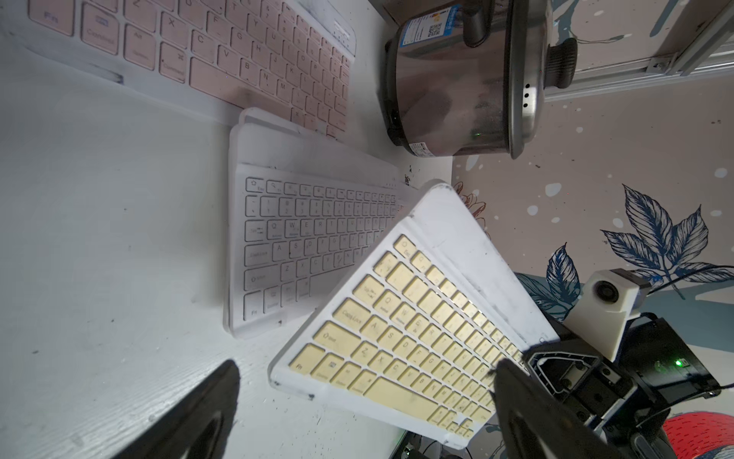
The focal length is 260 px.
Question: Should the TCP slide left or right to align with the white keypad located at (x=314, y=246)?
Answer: Left.

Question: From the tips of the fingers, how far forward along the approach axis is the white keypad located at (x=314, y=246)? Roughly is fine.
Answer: 0.15 m.

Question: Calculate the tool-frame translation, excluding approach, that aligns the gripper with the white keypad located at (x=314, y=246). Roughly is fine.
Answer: 0.05 m to the left, 0.04 m down.

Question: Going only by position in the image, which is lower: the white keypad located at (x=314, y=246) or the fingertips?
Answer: The fingertips.

